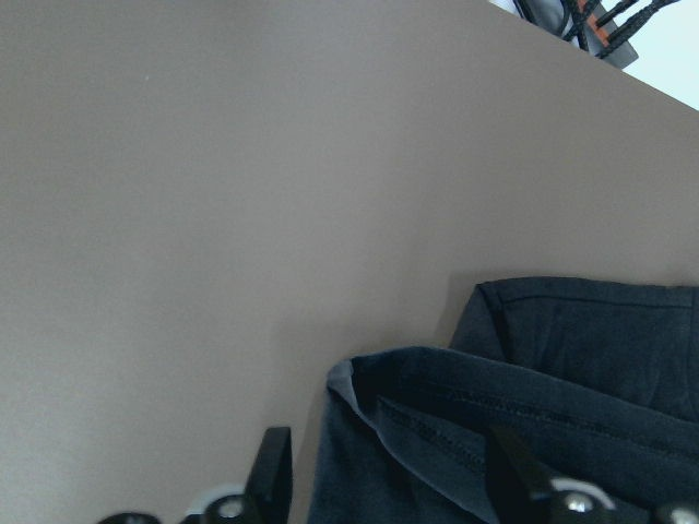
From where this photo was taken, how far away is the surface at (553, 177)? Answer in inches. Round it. 11
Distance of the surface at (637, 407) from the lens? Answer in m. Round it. 0.26
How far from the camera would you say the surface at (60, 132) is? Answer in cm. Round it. 22
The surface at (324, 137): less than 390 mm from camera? yep
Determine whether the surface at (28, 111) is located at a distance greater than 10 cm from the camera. yep
